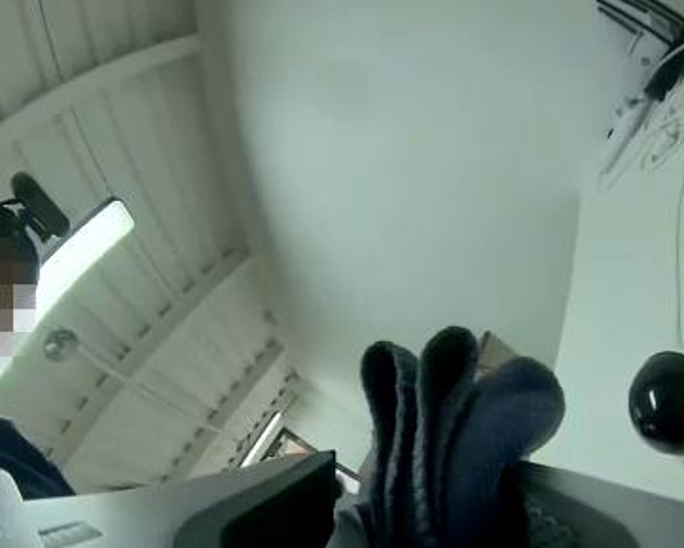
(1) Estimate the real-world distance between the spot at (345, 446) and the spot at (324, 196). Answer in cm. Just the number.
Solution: 411.1
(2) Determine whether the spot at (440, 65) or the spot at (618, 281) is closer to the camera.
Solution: spot at (618, 281)
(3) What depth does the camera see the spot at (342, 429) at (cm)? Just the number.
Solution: 428.4
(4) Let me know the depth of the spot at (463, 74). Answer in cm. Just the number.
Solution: 78.2
